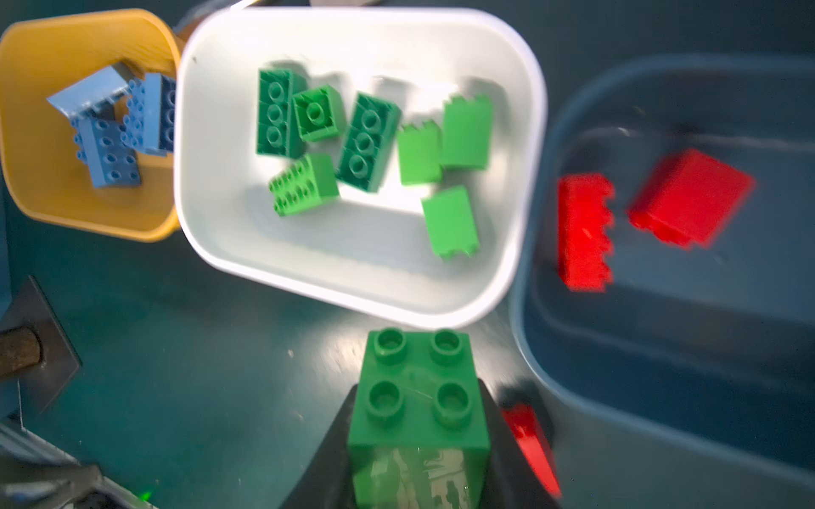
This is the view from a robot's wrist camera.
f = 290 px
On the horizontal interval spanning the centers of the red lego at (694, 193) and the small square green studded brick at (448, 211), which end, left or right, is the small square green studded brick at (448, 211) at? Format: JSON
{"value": "left"}
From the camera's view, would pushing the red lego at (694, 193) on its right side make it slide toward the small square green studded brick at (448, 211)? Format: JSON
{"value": "yes"}
